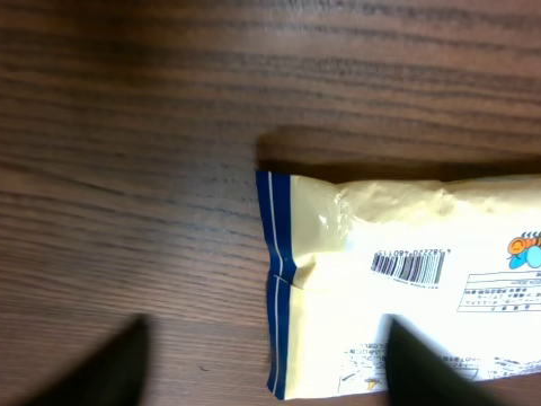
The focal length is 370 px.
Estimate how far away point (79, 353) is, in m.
0.187
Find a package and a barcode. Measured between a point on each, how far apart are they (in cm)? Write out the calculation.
Package: pixel (480, 257), depth ≈ 13.4 cm
Barcode: pixel (413, 266), depth ≈ 13.4 cm
Difference across the image ≈ 2.5 cm
Depth difference = 13.4 - 13.4 = 0.0 cm
Straight-line distance = √(difference across the image² + depth difference²) = √(2.5² + 0.0²) = 2.5 cm
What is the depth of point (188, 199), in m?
0.144
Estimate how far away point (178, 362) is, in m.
0.199
